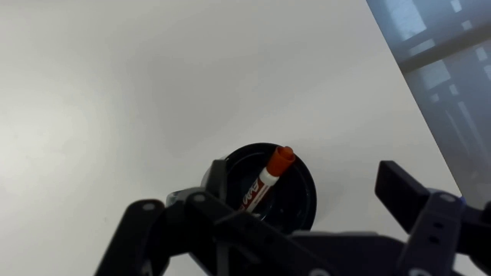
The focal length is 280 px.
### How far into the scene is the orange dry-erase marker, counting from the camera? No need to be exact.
0.24 m

